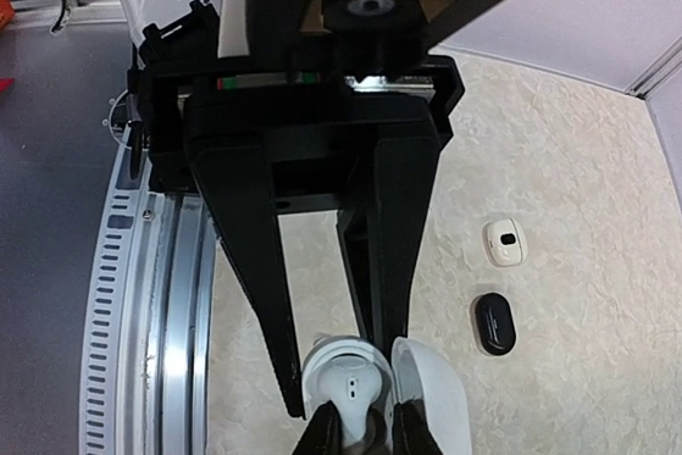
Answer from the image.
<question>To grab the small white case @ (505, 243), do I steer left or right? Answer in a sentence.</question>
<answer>From the hand's current position, the small white case @ (505, 243) is to the right.</answer>
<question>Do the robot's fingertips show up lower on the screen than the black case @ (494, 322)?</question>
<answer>Yes.</answer>
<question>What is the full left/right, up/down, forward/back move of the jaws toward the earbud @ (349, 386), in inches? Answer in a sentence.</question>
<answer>For the jaws to reach the earbud @ (349, 386), they need to travel 0.2 inches left, 0.3 inches up and 0.2 inches forward.</answer>
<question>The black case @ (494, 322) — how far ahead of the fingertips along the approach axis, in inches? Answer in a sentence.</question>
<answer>The along-axis distance from the fingertips to the black case @ (494, 322) works out to 10.0 inches.</answer>
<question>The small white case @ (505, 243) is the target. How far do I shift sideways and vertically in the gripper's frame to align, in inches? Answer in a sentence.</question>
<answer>To center the small white case @ (505, 243) on the tool axis, the gripper moves 6.5 inches right and 5.5 inches down.</answer>
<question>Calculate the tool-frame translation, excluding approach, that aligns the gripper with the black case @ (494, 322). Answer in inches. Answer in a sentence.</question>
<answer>The alignment correction needed for the black case @ (494, 322) in the end effector's frame is 5.4 inches right and 7.5 inches down.</answer>
